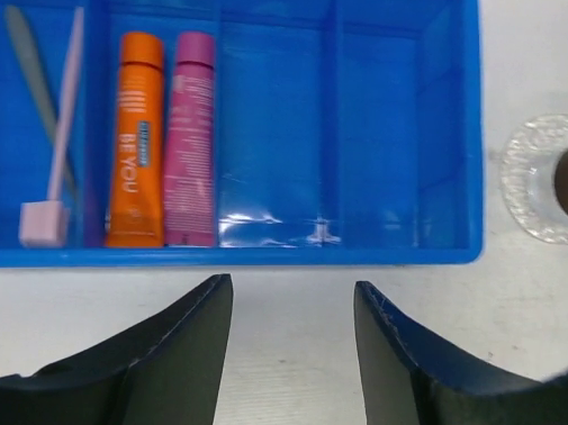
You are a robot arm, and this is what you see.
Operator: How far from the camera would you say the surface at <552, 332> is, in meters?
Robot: 0.373 metres.
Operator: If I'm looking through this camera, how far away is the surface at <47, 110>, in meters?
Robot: 0.325 metres.
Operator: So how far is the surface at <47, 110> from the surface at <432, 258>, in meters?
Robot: 0.286 metres.
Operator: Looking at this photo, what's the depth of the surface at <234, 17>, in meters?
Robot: 0.347 metres.
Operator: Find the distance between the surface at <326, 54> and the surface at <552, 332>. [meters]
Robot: 0.307 metres.
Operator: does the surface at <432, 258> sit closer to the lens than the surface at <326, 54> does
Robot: Yes.
